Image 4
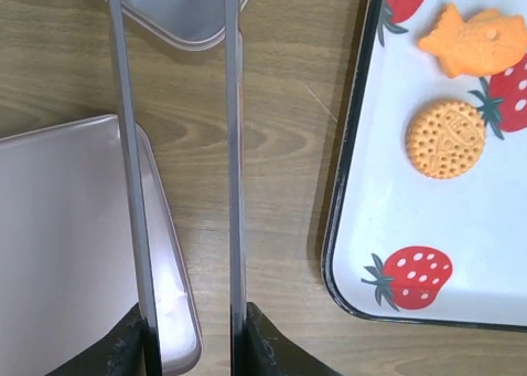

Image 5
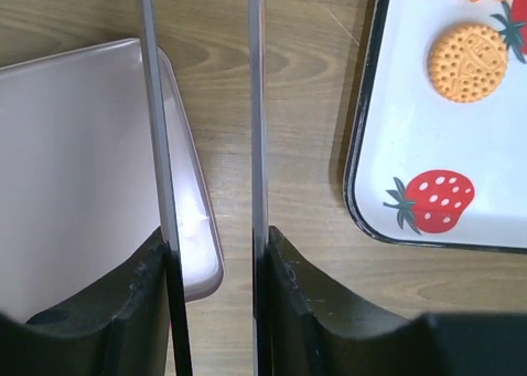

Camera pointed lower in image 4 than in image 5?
No
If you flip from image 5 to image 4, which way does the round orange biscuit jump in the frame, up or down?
Down
